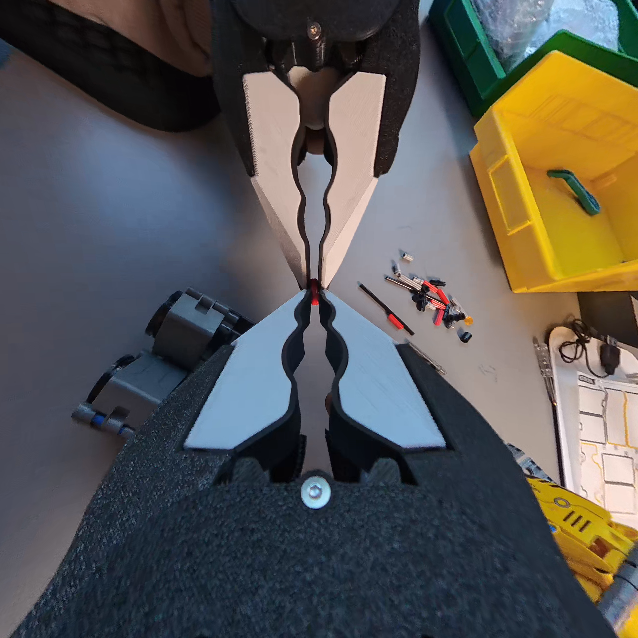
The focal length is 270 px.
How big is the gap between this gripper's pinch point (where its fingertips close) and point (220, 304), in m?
0.056

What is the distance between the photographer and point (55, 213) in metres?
0.170

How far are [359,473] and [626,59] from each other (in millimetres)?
551

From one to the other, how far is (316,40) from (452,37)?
1.289ft

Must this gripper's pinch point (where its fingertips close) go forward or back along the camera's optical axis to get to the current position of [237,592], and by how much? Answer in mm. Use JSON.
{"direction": "back", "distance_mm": 113}

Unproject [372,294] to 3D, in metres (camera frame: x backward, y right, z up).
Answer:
(-0.230, 0.046, 0.021)

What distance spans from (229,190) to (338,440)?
20.9cm

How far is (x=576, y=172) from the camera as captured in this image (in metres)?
0.400

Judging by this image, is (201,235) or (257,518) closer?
(257,518)

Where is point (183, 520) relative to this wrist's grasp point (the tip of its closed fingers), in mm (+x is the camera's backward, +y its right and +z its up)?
(105, -24, -50)

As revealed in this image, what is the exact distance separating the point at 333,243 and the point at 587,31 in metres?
0.521

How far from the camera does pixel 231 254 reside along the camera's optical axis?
20.1 centimetres

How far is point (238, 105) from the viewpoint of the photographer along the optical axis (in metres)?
0.121

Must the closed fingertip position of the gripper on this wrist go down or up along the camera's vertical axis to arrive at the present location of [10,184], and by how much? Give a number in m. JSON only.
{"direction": "up", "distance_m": 0.069}

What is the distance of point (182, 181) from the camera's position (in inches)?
8.00

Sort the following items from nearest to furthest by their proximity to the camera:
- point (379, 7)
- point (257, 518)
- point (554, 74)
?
point (257, 518) → point (379, 7) → point (554, 74)

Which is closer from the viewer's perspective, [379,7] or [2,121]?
[379,7]

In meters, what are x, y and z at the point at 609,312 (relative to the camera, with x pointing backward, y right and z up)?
(-0.347, 0.376, 0.008)

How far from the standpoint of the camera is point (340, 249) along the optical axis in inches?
5.67

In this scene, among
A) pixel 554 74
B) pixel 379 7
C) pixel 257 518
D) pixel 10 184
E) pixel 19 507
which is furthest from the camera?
pixel 554 74

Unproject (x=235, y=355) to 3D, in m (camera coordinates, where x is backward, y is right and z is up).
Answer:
(-0.090, -0.028, -0.012)

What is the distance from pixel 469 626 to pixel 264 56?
0.597 feet

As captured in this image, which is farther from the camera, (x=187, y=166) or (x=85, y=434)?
(x=187, y=166)

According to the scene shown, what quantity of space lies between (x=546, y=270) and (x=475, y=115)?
10.01 inches

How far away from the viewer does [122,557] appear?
0.043 meters

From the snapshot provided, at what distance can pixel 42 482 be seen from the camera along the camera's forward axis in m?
0.137

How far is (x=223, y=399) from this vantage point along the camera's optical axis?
0.075 m
